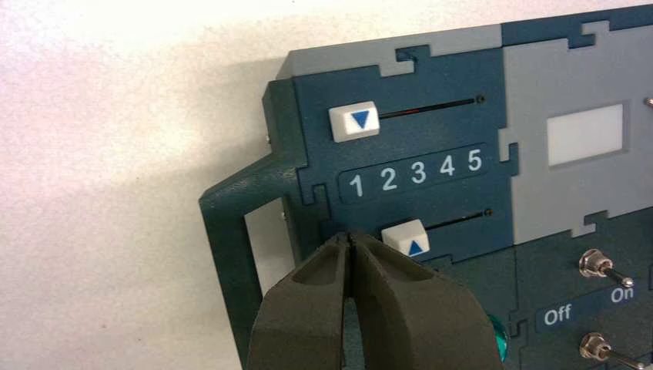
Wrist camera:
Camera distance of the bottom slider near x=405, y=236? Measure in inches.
5.7 inches.
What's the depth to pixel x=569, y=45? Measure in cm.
16.3 centimeters.
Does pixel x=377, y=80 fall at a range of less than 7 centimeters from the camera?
No.
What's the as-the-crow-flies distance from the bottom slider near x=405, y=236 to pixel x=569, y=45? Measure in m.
0.126 meters.
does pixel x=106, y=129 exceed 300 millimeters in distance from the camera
No.
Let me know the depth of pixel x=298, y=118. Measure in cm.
13.9 centimeters.
